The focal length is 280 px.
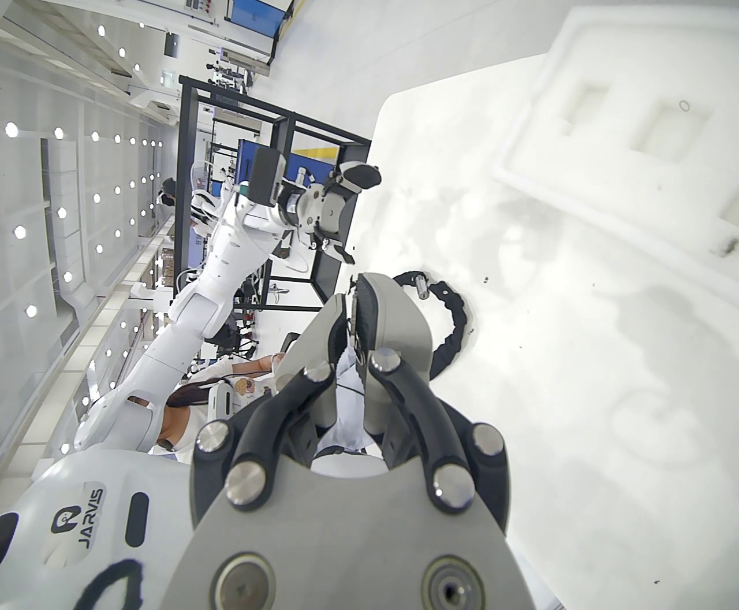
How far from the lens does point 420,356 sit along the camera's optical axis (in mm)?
99

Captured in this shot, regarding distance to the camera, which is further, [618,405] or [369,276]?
[618,405]

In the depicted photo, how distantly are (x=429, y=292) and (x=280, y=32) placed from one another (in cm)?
637.7

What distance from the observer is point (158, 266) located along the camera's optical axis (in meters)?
5.62

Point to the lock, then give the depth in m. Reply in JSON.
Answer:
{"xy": [422, 288], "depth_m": 0.480}

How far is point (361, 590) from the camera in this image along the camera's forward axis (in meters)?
0.04

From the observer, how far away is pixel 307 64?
3.10 meters

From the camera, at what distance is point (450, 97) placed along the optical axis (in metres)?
0.48

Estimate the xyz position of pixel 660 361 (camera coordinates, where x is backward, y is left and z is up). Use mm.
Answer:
(-235, -279, -64)

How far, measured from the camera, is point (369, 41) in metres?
1.86

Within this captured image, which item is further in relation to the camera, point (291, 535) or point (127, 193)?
point (127, 193)

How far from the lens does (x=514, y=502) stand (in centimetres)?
34.4

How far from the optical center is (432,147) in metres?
0.52

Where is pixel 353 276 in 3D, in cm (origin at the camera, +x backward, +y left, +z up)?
(-76.4, 2.7, 4.8)

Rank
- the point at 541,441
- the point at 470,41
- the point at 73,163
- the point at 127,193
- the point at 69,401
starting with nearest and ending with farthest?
the point at 541,441, the point at 470,41, the point at 69,401, the point at 73,163, the point at 127,193

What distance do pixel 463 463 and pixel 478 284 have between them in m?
0.39

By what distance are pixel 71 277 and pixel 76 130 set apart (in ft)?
8.16

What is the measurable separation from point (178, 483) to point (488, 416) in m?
0.47
